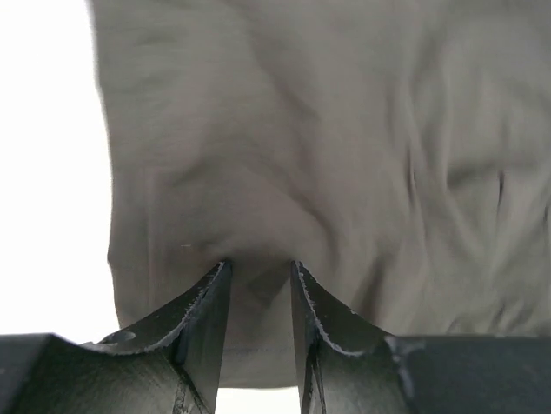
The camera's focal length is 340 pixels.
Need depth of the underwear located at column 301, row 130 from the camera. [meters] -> 0.146
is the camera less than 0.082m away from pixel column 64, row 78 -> No.
